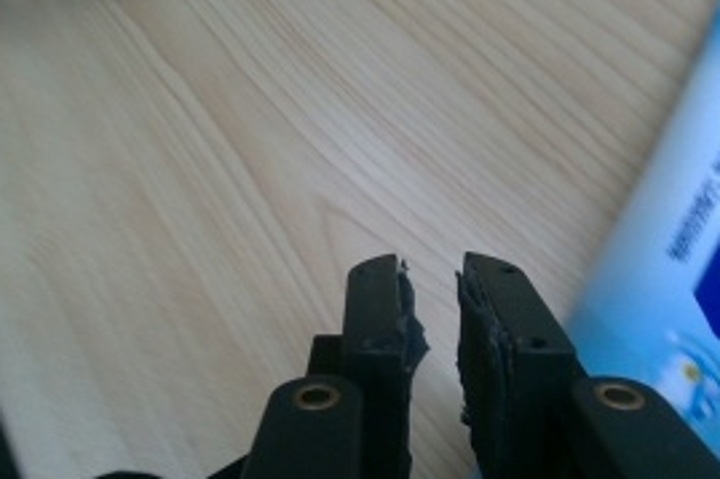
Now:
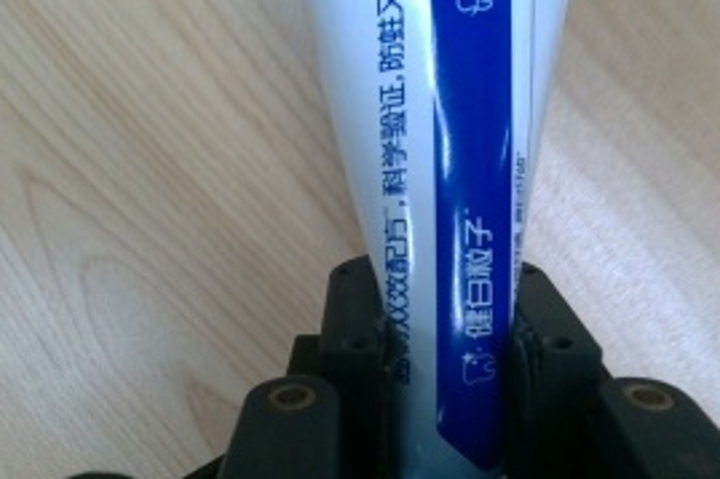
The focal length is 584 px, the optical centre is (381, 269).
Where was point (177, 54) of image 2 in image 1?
[478, 113]
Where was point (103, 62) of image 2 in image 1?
[406, 118]
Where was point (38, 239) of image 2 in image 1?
[330, 261]
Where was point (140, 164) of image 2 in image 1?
[440, 198]
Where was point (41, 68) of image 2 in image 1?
[348, 122]
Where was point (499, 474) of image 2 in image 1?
on the gripper
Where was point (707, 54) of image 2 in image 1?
out of view
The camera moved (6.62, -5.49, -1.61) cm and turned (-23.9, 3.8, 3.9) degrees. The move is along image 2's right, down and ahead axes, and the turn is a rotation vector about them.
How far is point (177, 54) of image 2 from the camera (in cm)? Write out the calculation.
In image 1: (478, 113)
Lens distortion: small
With the camera's turn undone = (478, 113) rotated by (23.9, -3.8, -3.9) degrees = (434, -205)
Disparity in y = -205 − 54 = -259 px
Pixels from centre = -205 − 269 = -474 px
Depth = (focal length × move down − pixels from centre × move ahead) / disparity = (584 × (-5.49) − (-474) × (-1.61)) / (-259) = (-3206.16 − 763.14) / (-259) = -3969.3 / (-259) = 15.3 cm
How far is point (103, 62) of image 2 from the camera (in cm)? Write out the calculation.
In image 1: (406, 118)
Lens distortion: small
With the camera's turn undone = (406, 118) rotated by (23.9, -3.8, -3.9) degrees = (345, -194)
Disparity in y = -194 − 62 = -256 px
Pixels from centre = -194 − 269 = -463 px
Depth = (focal length × move down − pixels from centre × move ahead) / disparity = (584 × (-5.49) − (-463) × (-1.61)) / (-256) = (-3206.16 − 745.43) / (-256) = -3951.59 / (-256) = 15.4 cm
